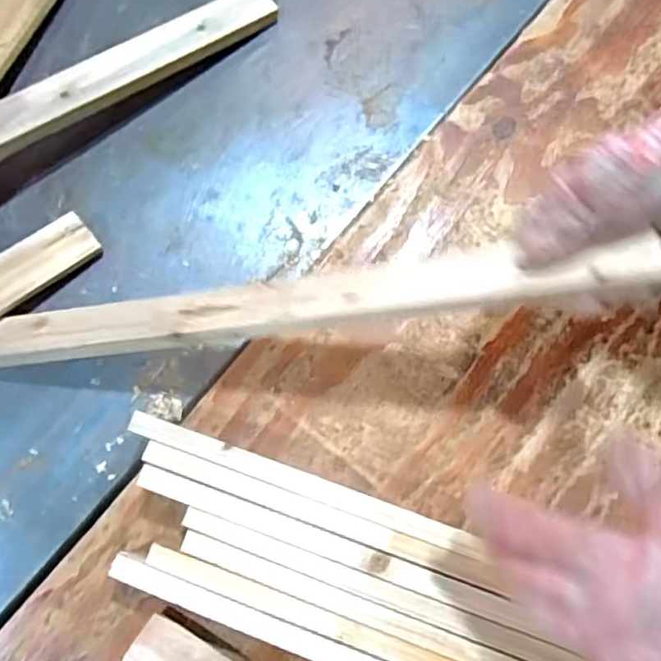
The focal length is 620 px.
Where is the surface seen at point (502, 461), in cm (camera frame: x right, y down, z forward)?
(12.9, 9.8, 46.7)

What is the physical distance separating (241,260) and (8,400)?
22.0cm

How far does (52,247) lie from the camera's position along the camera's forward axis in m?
0.507

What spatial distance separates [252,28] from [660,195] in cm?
39.9

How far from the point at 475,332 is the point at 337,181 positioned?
0.181 meters

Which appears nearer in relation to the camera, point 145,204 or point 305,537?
point 305,537

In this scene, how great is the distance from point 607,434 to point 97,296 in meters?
0.420

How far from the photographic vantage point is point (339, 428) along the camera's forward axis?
474 millimetres

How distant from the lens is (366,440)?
47.2cm

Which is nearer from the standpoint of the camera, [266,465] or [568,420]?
[266,465]

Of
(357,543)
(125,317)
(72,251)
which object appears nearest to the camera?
(357,543)

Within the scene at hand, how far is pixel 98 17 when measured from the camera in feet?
1.947

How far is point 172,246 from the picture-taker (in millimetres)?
537

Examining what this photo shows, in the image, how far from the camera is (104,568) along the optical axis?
442 mm

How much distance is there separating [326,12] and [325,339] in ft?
1.095

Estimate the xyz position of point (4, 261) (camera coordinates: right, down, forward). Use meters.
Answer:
(-0.264, -0.056, 0.496)

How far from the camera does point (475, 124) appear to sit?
21.34 inches

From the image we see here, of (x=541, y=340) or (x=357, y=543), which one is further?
(x=541, y=340)

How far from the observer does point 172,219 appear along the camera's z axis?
1.782 ft

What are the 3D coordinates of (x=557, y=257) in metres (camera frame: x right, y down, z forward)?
(0.136, -0.044, 0.377)

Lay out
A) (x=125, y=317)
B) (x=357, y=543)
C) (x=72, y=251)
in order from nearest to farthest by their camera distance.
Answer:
1. (x=357, y=543)
2. (x=125, y=317)
3. (x=72, y=251)

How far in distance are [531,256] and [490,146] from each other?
189 millimetres

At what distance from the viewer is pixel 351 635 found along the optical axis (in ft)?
1.310
